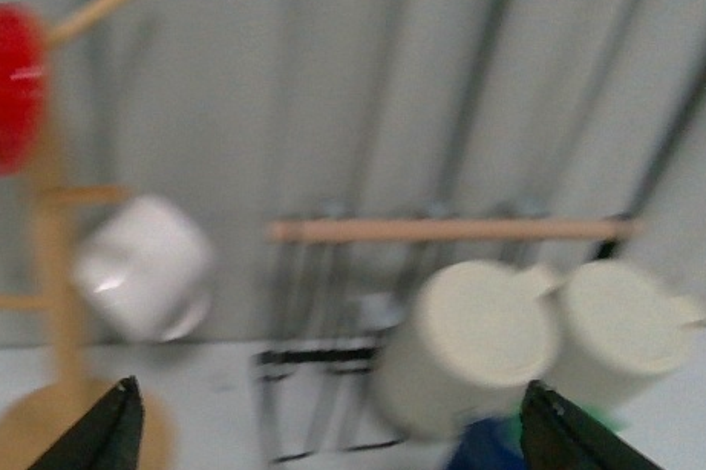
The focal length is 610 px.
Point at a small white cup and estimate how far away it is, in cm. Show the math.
Pixel: (143, 268)
Opposite edges: (106, 318), (197, 227)
Size in pixels = sqrt((197 - 106)^2 + (318 - 227)^2) = 129 px
Actual size ≈ 7.3 cm
Depth = focal length * actual size / size in pixels = 610 * 7.3 / 129 = 34.5 cm
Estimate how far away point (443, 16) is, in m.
0.35
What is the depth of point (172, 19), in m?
0.32
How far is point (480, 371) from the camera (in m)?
0.31
